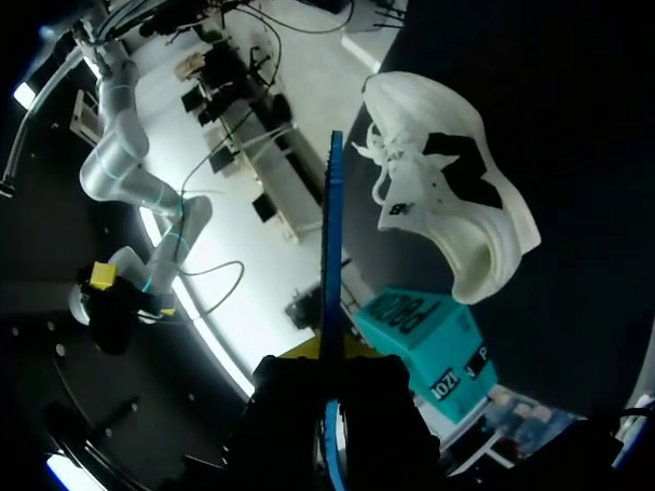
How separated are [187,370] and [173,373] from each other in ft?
0.886

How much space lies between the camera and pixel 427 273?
0.469 metres

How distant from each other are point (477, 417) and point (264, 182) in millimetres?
3906

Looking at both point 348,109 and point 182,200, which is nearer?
point 182,200

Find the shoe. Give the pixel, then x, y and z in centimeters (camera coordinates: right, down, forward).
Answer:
(452, 193), at (11.1, -4.7, 17.8)

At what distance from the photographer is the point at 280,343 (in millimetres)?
3047

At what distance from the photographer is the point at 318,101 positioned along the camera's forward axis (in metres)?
1.839

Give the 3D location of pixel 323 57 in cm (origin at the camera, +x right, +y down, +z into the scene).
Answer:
(-4.4, -145.5, 132.4)

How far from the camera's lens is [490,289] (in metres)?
0.179

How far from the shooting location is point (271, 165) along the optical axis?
3279mm

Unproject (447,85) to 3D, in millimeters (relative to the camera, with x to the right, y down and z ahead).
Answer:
(131, -177, 180)

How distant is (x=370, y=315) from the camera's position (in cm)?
62.3

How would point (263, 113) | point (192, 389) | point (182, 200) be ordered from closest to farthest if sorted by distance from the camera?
point (182, 200)
point (192, 389)
point (263, 113)

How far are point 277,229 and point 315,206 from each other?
647 mm

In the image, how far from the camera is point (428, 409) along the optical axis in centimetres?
242.9

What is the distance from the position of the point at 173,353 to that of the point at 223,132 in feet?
11.471

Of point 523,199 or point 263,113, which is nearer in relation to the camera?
point 523,199

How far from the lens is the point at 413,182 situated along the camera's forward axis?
199mm

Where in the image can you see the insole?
(335, 232)
